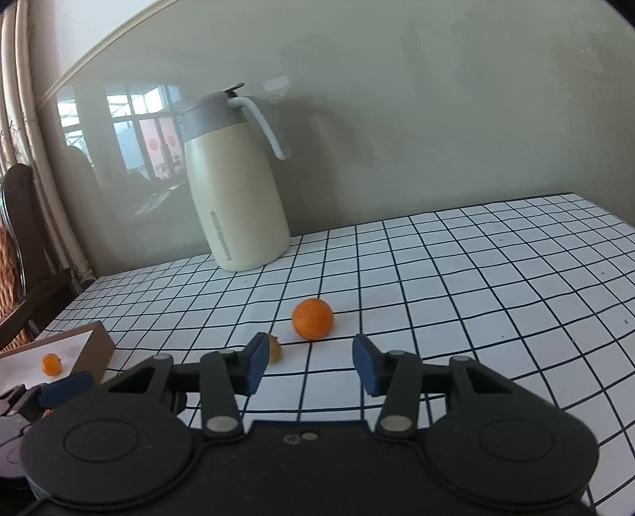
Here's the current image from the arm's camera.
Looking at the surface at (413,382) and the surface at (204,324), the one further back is the surface at (204,324).
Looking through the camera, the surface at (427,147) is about 46 centimeters away.
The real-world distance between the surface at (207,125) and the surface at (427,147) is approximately 36 centimeters.
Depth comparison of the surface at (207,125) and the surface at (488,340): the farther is the surface at (207,125).
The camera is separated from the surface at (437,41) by 36 centimeters.
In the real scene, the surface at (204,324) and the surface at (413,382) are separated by 32 centimeters, point to point.
